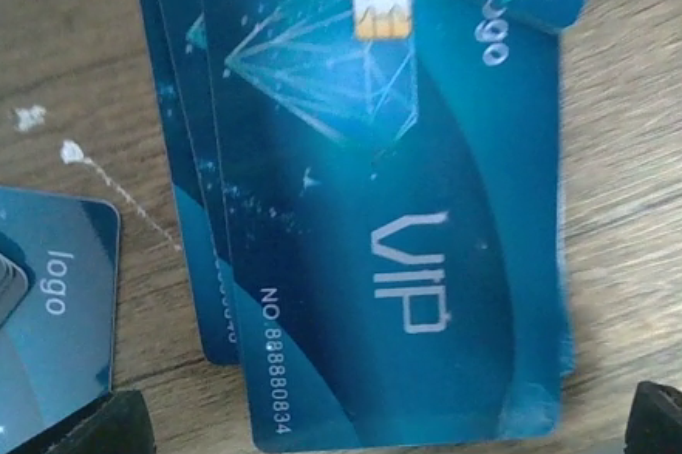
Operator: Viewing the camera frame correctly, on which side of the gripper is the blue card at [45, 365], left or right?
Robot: Left
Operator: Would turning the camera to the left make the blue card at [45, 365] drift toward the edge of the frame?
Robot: No
